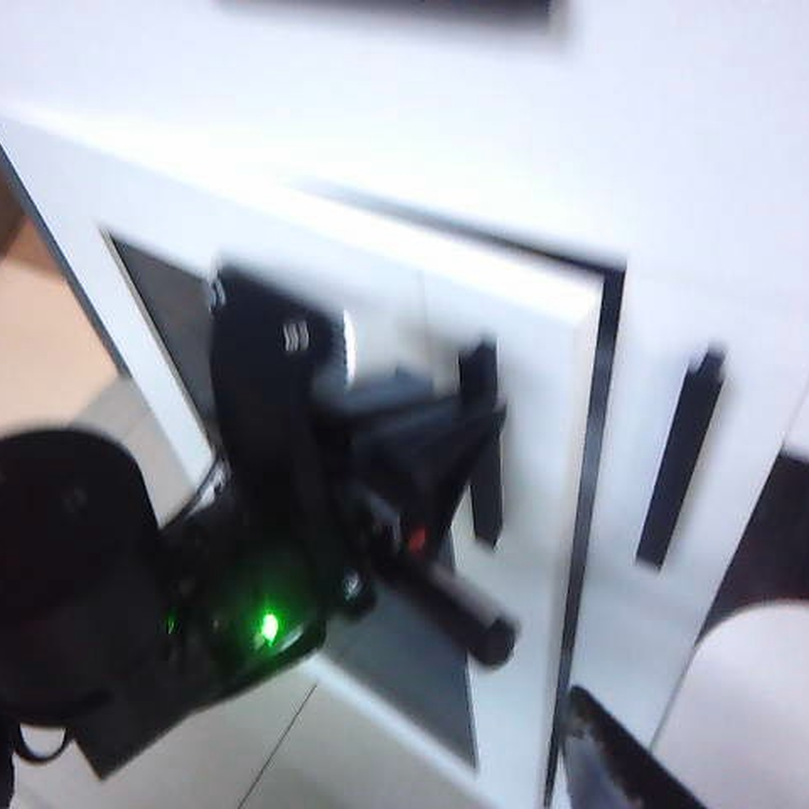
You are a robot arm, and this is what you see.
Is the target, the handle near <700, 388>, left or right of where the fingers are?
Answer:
For the handle near <700, 388>, it's right.
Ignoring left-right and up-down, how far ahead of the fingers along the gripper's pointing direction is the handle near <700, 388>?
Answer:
Approximately 7.3 inches.
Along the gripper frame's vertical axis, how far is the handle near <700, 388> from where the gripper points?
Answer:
It's 2.4 inches down in the gripper's frame.
